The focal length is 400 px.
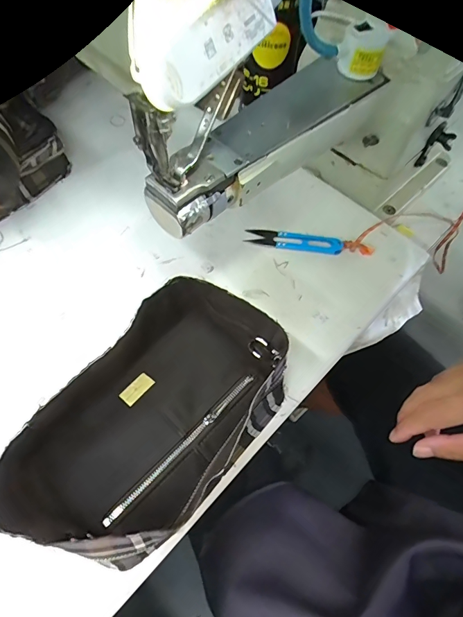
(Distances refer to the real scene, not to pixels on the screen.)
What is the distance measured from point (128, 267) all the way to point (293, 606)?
0.342 m

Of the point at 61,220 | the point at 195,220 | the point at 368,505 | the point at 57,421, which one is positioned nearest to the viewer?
the point at 195,220

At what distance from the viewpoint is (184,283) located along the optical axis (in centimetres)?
32.4

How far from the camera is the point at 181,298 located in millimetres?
332

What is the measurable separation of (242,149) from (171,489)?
26.1cm

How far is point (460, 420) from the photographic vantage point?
32.2cm

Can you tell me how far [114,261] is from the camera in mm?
415

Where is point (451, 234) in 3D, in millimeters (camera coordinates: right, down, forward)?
(270, -90, 488)

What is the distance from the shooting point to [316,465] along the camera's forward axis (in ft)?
3.488

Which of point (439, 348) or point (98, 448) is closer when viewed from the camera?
point (98, 448)

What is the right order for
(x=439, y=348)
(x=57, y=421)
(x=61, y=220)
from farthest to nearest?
1. (x=439, y=348)
2. (x=61, y=220)
3. (x=57, y=421)

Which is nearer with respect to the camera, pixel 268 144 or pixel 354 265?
pixel 268 144

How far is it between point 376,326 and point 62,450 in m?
0.323

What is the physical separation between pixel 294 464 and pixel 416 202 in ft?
2.441

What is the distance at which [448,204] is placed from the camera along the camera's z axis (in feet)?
1.614

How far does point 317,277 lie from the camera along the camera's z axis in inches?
15.83

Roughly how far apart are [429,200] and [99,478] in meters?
0.495

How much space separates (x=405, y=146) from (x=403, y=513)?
40.0cm

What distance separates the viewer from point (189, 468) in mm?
308

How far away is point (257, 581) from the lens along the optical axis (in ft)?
1.145

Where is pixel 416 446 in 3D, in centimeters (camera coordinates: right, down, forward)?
(16.3, 12.1, 35.0)

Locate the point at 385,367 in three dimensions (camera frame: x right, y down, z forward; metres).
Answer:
(0.213, 0.081, 0.553)

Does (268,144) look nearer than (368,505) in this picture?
Yes
